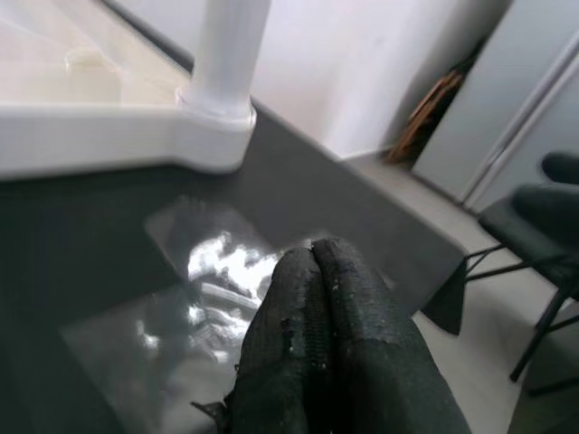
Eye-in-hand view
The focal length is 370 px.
closest to cam between point column 267, row 308 and point column 252, row 171?
Answer: Point column 267, row 308 is closer.
Are the camera and the point at column 227, row 63 separated by more than 17 centimeters? True or false?
Answer: True.
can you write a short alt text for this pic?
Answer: a black gripper reaches over a dark-covered surface with a clear, glossy sheet on it, near a white post and a chair.
Please tell me the depth of point column 202, row 329 as seen from the camera.
Answer: Estimated at 19 centimeters.
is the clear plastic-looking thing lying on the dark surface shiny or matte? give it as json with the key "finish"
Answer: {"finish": "shiny"}
Tell me if point column 176, row 149 is beyond 20 centimeters from the camera. True or false?
Answer: True.
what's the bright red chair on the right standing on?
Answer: the chair isn't red, it's black, and it's standing on a light grey floor.
